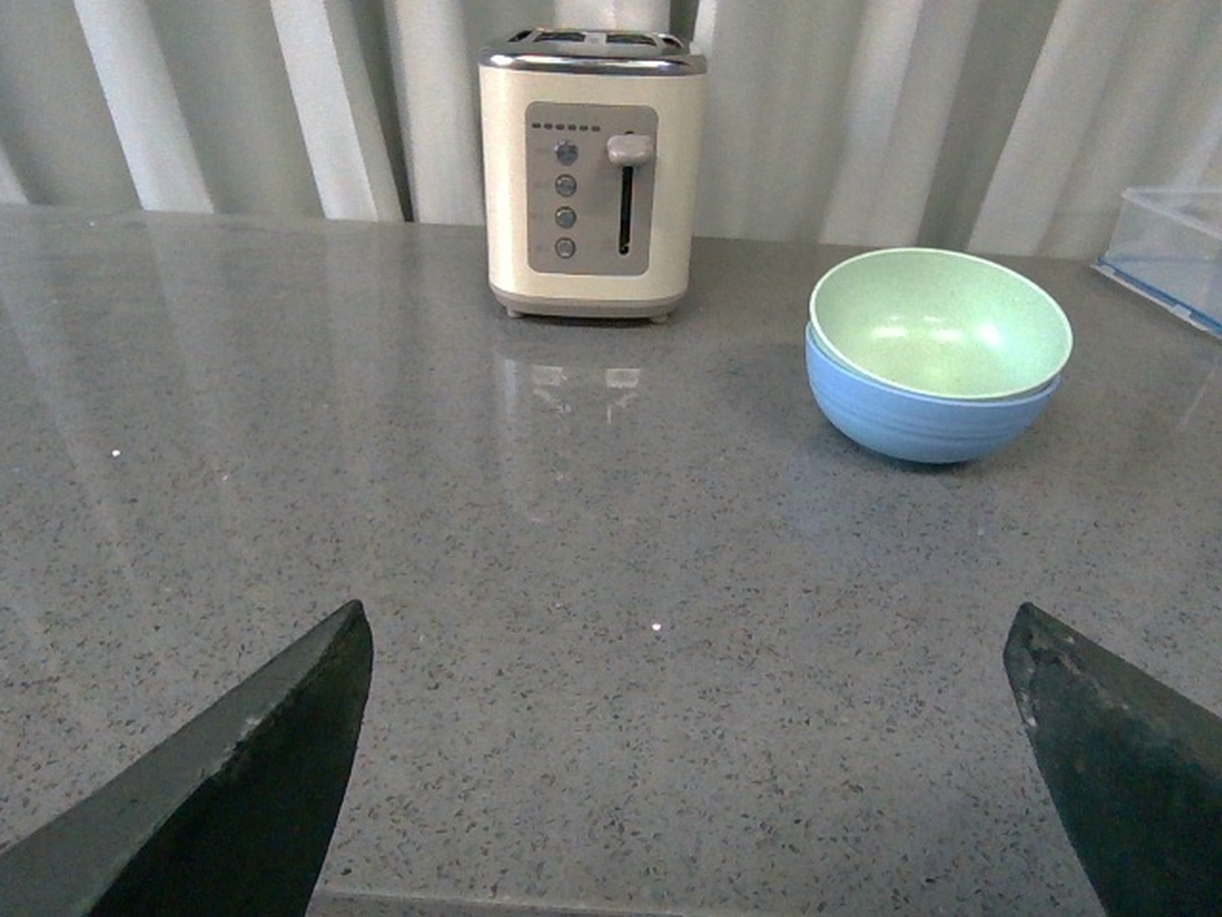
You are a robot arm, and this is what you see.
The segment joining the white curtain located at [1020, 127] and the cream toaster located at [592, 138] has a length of 47 centimetres.
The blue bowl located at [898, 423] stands 5 centimetres high.
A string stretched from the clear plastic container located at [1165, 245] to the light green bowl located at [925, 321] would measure 37 centimetres.
